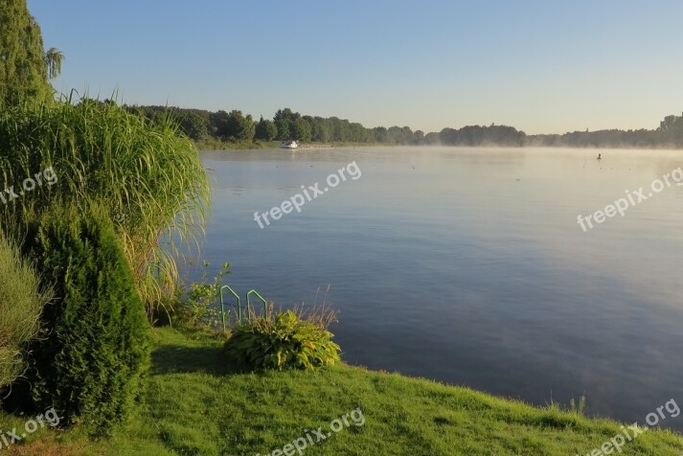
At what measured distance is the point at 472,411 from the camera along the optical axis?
309 inches

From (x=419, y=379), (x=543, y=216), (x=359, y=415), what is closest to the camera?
(x=359, y=415)

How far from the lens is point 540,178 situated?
65090mm

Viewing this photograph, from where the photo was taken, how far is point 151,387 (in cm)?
780

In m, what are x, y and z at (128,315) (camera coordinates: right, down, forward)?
(-2.25, 0.93, 5.91)

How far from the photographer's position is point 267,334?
908cm

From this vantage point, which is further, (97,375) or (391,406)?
(391,406)

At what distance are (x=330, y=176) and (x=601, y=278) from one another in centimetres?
4226

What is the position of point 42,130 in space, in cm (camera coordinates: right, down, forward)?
(-452, -147, 844)

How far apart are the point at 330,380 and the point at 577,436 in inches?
136

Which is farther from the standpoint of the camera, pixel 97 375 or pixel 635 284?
pixel 635 284

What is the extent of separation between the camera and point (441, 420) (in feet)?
24.1

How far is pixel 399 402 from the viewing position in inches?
309

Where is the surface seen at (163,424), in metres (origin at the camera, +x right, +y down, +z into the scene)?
(-2.11, 2.33, 6.62)

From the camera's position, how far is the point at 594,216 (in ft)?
110

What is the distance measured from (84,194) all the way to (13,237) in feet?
8.08

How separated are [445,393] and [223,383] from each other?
10.9 ft

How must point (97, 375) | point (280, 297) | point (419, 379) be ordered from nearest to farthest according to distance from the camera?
point (97, 375), point (419, 379), point (280, 297)

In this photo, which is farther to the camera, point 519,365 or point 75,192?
point 519,365

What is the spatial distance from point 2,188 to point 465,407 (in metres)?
7.39

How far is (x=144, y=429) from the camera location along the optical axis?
6413mm

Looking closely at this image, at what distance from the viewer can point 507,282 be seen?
18.5 metres

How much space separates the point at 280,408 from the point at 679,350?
1052cm
